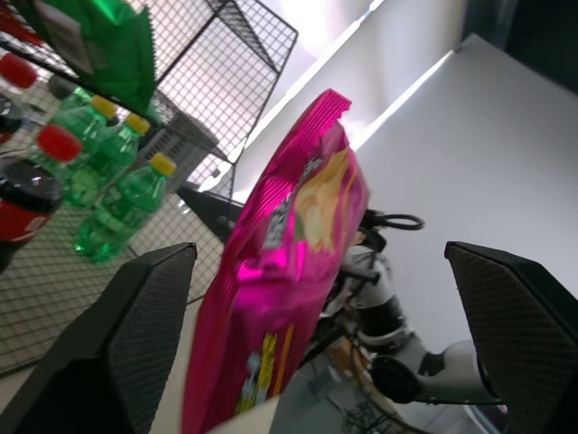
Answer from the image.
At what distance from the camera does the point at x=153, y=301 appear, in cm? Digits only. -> 7.3
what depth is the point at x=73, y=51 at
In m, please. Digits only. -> 0.181
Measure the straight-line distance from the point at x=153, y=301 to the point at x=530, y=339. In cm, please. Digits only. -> 7.5
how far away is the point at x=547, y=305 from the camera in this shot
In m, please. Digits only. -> 0.065
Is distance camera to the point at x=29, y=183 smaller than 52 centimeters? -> Yep
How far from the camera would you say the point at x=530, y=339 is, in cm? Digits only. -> 6.7
